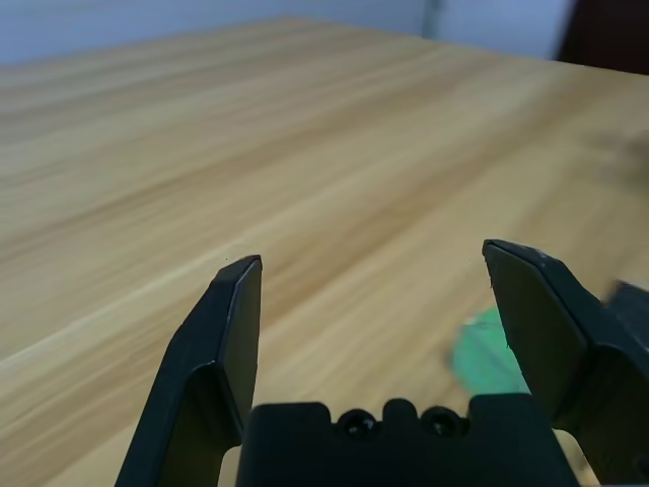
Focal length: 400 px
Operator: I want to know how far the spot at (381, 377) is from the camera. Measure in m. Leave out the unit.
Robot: 0.217
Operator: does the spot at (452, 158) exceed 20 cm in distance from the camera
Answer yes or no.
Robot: yes
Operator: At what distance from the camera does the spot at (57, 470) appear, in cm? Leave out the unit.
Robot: 18.1
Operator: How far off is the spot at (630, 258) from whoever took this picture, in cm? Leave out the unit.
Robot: 29.3
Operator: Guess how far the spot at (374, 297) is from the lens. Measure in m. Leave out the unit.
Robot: 0.265
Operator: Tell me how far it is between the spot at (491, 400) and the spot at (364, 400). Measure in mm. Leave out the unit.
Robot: 155
